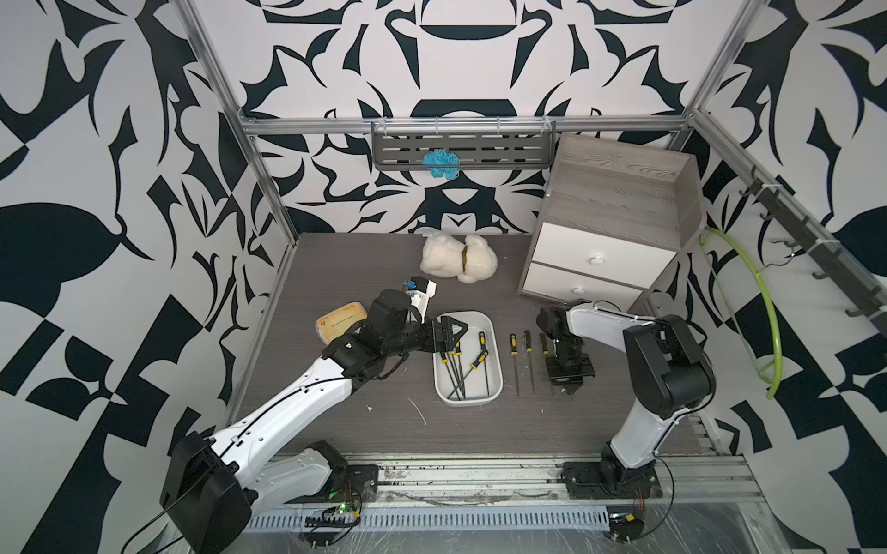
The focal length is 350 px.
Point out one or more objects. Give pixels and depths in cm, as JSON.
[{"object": "grey wooden drawer cabinet", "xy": [614, 220], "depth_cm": 82.3}, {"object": "white plush toy", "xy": [471, 260], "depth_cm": 105.0}, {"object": "green hoop", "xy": [775, 389], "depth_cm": 65.4}, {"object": "white perforated cable duct", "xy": [563, 515], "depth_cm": 71.9}, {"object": "teal crumpled cloth", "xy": [440, 162], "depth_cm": 92.5}]
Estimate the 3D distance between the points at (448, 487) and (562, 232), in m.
0.621
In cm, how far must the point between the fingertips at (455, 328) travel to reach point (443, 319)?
9.0
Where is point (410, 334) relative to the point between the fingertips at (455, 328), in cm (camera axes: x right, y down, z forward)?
-8.5, -0.6, -11.1
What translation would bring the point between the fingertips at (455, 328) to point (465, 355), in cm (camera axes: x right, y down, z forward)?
3.3, 10.4, 18.7
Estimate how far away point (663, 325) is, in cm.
54.7
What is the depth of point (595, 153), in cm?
92.7
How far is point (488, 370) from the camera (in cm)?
91.6
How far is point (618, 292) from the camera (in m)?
0.914
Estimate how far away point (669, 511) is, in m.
0.710
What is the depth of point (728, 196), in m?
0.830
